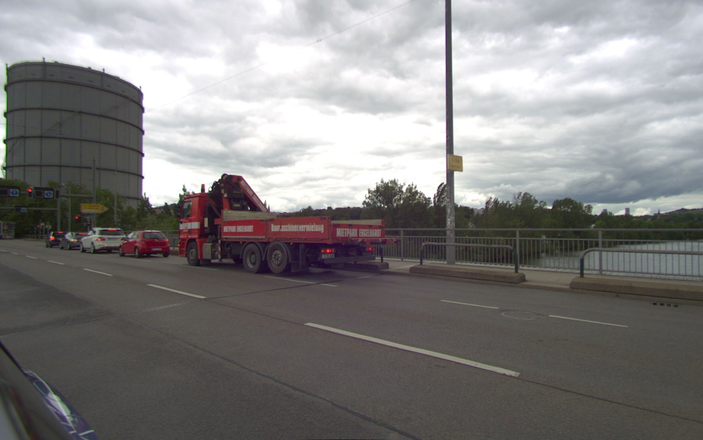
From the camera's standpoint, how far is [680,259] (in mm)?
9352

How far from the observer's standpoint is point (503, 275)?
9559mm

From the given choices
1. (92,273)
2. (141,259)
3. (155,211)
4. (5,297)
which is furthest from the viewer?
(155,211)

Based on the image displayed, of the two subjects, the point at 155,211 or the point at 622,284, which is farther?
the point at 155,211

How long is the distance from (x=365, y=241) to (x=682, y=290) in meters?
6.76

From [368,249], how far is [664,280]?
25.2ft

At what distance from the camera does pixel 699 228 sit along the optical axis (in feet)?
30.4

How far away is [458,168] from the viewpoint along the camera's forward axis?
14380 mm

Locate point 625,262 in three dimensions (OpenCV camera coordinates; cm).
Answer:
(784, 119, 1023)

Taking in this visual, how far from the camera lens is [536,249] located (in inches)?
461

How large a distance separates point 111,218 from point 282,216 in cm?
5105

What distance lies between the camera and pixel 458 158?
1441 centimetres

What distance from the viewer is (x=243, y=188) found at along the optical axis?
14731mm

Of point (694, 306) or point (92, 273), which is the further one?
point (92, 273)

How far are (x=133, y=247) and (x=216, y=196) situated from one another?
30.0ft

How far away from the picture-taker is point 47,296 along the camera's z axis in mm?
7779

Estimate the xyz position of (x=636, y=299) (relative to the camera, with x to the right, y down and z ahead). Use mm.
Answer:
(5900, 1580, 7417)

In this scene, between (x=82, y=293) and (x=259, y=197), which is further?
(x=259, y=197)

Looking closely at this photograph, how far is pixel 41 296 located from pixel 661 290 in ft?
42.3

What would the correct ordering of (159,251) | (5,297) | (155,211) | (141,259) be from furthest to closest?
(155,211) > (159,251) > (141,259) > (5,297)

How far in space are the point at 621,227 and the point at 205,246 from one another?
45.5 ft

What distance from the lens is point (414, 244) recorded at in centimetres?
1489

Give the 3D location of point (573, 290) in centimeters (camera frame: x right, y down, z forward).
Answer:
(524, 160, 842)
